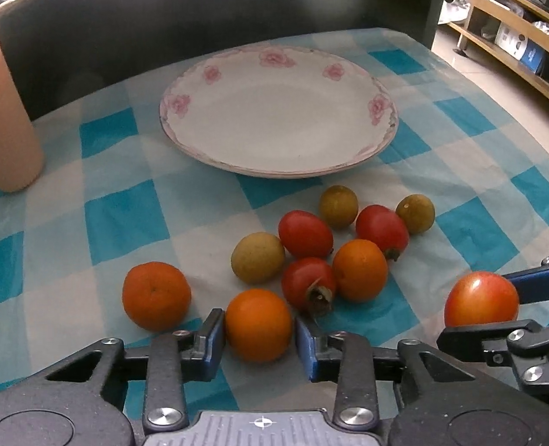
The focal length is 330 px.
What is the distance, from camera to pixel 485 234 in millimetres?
202

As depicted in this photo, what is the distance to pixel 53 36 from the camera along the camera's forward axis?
0.221 m

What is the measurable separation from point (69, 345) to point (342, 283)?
156 millimetres

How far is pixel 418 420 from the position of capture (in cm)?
5.5

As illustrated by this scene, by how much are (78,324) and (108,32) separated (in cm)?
27.1

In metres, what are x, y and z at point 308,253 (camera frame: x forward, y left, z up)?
(0.173, -0.018, -0.016)

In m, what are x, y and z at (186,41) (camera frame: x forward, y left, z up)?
(0.303, 0.091, 0.197)

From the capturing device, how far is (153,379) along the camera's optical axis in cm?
7.4

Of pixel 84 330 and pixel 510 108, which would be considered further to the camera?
pixel 510 108

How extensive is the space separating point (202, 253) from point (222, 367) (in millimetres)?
69

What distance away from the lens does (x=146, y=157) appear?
0.238 meters

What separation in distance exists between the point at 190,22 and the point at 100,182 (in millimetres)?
196

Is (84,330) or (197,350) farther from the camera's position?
(84,330)

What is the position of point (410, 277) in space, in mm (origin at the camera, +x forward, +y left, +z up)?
(183, -82, -32)

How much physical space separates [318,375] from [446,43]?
5.171 feet

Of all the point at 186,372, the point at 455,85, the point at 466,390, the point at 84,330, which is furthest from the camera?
the point at 455,85

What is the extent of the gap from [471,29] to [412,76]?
3.734 ft

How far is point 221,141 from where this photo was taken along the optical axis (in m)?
0.236

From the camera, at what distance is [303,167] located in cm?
22.2

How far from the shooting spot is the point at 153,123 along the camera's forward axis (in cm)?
26.3

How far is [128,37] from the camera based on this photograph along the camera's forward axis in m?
0.268

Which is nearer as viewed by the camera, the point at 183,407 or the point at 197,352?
the point at 183,407

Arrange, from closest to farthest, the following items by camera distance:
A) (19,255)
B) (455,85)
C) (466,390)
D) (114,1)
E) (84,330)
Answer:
(466,390), (84,330), (19,255), (114,1), (455,85)
